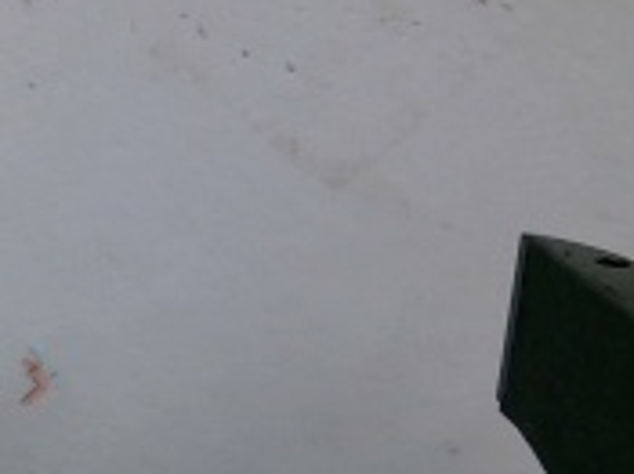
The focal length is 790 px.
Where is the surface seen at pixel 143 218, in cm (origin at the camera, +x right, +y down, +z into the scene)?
(-4.3, -0.4, 19.0)

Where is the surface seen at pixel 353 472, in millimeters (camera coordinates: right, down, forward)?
(6, 47, 161)

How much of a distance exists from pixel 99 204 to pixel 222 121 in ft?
0.15

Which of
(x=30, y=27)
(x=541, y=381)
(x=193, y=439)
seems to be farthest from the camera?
(x=30, y=27)

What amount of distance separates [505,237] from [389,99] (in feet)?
0.17

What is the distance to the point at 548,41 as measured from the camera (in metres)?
0.26

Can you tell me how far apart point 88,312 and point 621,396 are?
0.382 feet

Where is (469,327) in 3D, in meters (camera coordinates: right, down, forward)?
(0.033, 0.021, 0.188)

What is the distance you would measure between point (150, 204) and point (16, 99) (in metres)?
0.05

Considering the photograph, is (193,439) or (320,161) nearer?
(193,439)

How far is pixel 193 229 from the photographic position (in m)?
0.19

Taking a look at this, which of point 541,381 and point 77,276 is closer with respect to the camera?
point 541,381

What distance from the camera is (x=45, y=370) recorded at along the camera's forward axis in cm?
16.0

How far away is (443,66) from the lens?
24.6 cm

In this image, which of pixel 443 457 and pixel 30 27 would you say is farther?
pixel 30 27

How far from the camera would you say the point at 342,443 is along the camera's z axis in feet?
0.54

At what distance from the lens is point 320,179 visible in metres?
0.21

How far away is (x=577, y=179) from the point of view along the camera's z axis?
22.4cm

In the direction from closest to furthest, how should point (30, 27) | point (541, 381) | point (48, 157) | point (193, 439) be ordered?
point (541, 381) → point (193, 439) → point (48, 157) → point (30, 27)

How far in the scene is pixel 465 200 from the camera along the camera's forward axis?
21.2cm

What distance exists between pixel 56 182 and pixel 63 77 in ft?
0.13

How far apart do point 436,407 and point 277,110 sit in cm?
9.4

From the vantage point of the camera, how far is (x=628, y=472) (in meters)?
0.09
